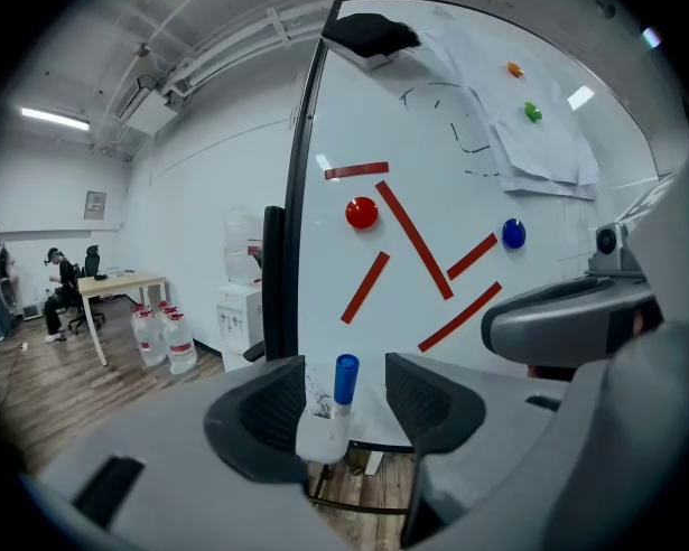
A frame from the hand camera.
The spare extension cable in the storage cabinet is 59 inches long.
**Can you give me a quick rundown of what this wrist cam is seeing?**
A gripper with dark finger pads is in front of a whiteboard that has tape strips, magnets and some paper on it. Off to the left is an open room with a wood-look floor, a table, a water dispenser and a person sitting in the background.

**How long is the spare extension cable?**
The spare extension cable is 59 inches long.

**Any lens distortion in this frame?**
Yes, strong fisheye distortion with dark corners.

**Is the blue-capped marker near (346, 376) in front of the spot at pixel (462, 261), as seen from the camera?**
yep

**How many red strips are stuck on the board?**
There are five red strips.

